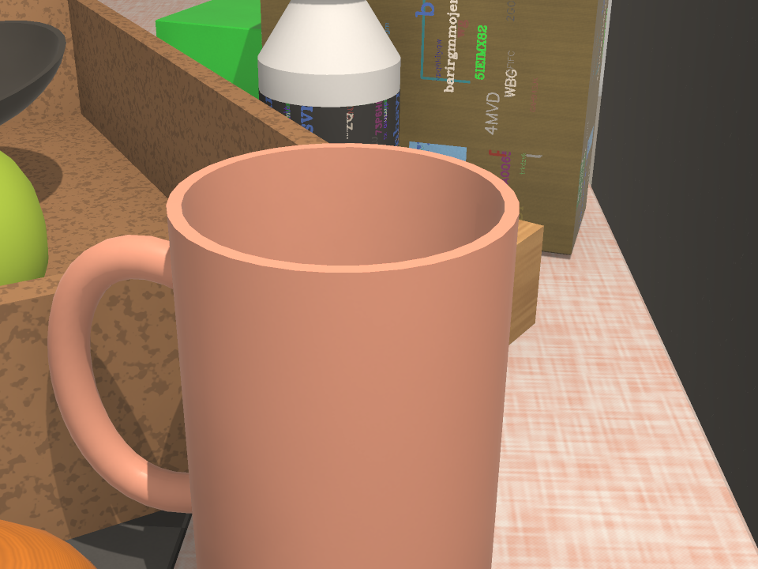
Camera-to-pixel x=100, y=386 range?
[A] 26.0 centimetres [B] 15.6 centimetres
A
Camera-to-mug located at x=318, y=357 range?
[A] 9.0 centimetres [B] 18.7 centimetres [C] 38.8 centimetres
B
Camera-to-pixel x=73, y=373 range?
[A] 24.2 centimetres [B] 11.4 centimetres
A
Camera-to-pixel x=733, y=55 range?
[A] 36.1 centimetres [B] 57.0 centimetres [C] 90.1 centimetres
C
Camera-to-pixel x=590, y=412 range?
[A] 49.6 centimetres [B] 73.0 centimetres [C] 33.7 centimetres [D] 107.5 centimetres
C
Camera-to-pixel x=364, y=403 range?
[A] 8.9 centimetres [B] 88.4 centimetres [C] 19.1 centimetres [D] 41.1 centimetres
C
